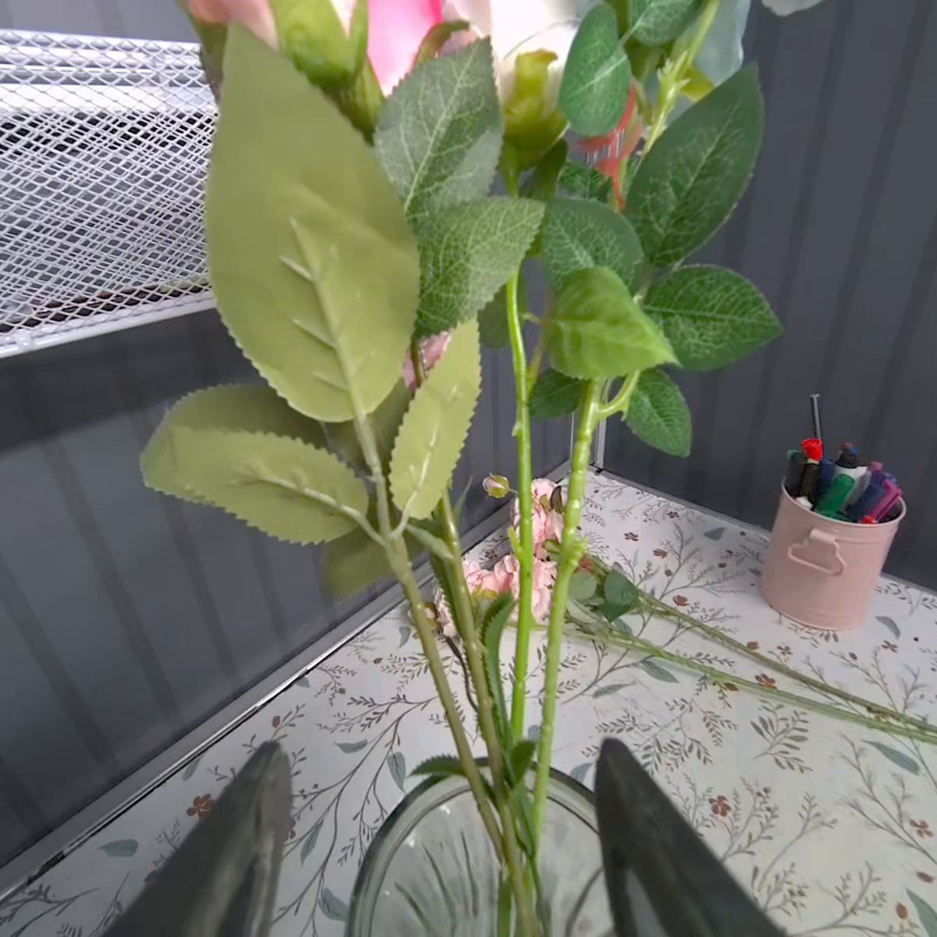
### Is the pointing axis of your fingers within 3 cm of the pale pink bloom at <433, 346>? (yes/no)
No

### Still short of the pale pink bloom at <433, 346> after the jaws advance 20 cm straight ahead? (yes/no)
No

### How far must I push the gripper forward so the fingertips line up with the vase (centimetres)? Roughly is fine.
4 cm

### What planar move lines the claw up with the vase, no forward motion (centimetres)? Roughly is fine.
Left by 0 cm; down by 11 cm

